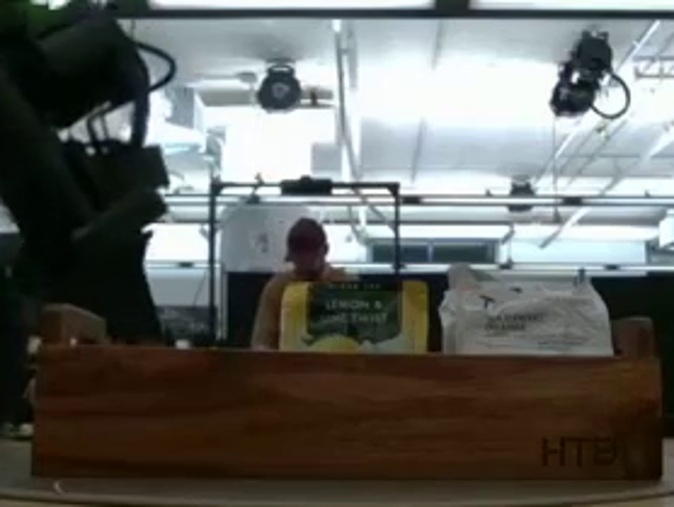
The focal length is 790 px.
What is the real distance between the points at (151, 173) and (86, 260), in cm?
11.1
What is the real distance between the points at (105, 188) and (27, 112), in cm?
6.6
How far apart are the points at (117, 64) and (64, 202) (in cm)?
10.6
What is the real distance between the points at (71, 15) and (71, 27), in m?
0.016
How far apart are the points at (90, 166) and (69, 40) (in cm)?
8.5
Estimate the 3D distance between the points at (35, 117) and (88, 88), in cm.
4.3
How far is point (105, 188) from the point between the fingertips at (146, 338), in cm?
11.3
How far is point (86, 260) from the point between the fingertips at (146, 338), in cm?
11.3
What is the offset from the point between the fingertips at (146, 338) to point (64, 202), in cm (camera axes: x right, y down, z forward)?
-3.9, -9.1, -5.8
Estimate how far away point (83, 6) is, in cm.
55.3
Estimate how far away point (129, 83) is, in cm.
56.5
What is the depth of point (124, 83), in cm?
56.0
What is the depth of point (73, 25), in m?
0.540
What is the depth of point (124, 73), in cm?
55.4
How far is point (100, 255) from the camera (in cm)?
46.9
